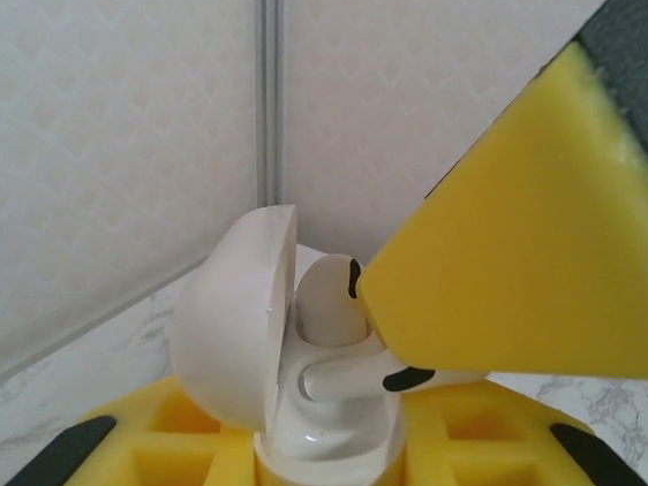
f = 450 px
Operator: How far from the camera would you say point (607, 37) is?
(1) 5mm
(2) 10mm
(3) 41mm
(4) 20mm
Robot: 3
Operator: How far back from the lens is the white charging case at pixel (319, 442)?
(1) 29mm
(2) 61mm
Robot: 2
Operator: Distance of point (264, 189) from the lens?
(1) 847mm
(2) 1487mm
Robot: 1
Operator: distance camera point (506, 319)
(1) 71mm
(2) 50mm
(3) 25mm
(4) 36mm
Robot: 2
